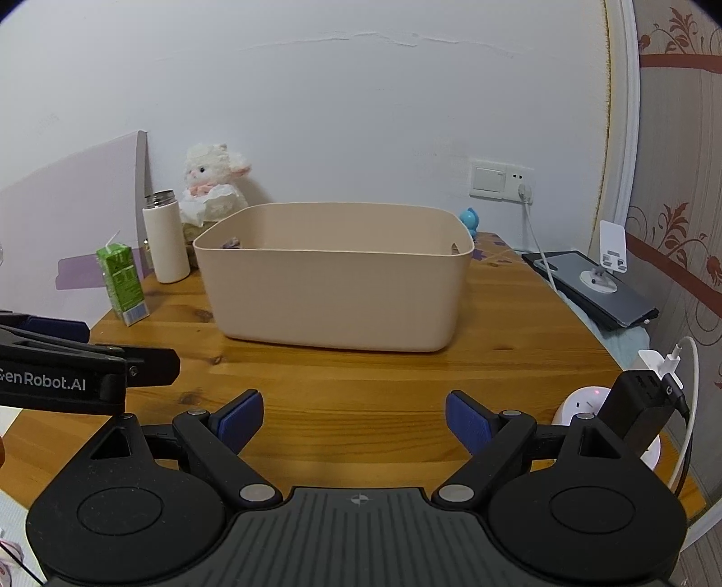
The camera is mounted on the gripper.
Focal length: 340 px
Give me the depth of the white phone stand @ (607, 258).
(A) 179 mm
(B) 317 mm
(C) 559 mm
(C)
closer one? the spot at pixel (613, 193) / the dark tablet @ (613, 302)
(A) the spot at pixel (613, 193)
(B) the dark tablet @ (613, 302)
(B)
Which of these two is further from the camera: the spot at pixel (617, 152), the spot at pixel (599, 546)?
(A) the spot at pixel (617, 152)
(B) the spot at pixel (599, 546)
(A)
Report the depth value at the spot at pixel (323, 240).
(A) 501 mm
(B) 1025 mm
(A)
